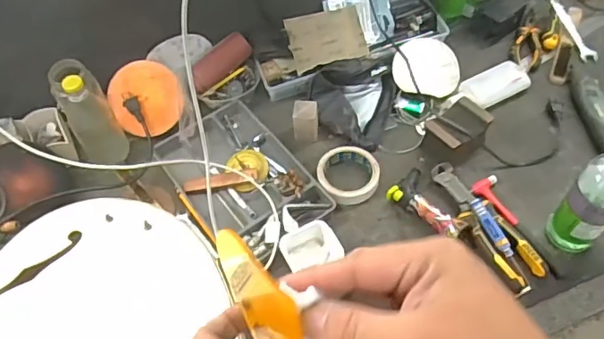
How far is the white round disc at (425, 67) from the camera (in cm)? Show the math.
Opposite edges: (391, 69), (460, 69)
True size ≈ 11.9 cm
Size in the image = 460 - 391 = 69 px
Focal length ≈ 520 px
Depth = focal length * true size / size in the image = 520 * 11.9 / 69 = 89.7 cm
